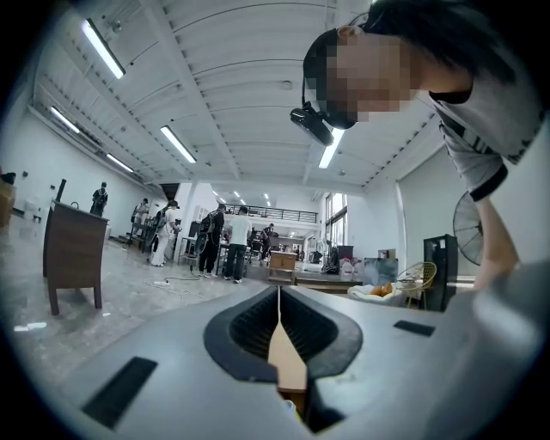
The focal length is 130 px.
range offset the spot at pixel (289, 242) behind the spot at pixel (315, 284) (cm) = 366
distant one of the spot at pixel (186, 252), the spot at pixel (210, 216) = spot at pixel (186, 252)
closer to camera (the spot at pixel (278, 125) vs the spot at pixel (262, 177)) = spot at pixel (278, 125)
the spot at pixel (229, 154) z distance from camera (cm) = 279
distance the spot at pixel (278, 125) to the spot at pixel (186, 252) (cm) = 413
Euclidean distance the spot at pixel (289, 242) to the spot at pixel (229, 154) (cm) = 476
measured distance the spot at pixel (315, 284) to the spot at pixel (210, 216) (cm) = 277
